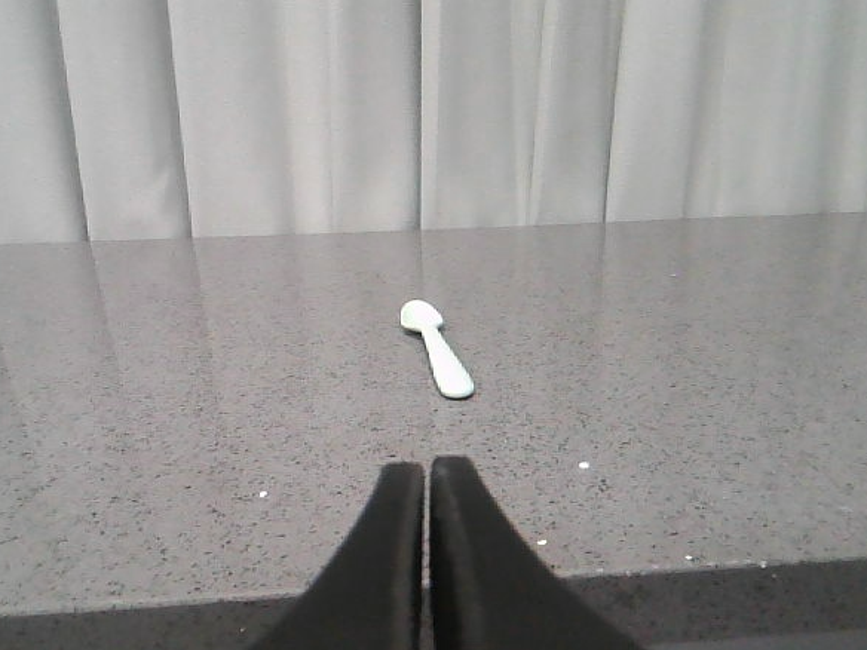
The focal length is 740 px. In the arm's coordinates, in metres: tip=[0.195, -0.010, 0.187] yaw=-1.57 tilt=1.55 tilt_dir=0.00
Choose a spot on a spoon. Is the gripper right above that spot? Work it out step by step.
Spoon: at (419, 316)
Going straight down, the gripper lands: below the picture
Offset right in the picture ~ 0.008 m
Offset up in the picture ~ 0.426 m
Picture right, in the arm's axes = (cos(yaw), sin(yaw)) = (cos(-1.57), sin(-1.57)) = (0.001, -1.000)
Picture up, in the arm's axes = (-sin(yaw), cos(yaw)) = (1.000, 0.001)
Move = offset right * picture right + offset up * picture up = 0.008 * (0.001, -1.000) + 0.426 * (1.000, 0.001) = (0.426, -0.008) m
Goal = tip + move = (0.195, -0.010) + (0.426, -0.008) = (0.621, -0.018) m
Distance to move = sqrt(0.426**2 + (-0.008)**2) = 0.426 m
Lined up (within 0.02 m)? 0.426 >= 0.02, so no
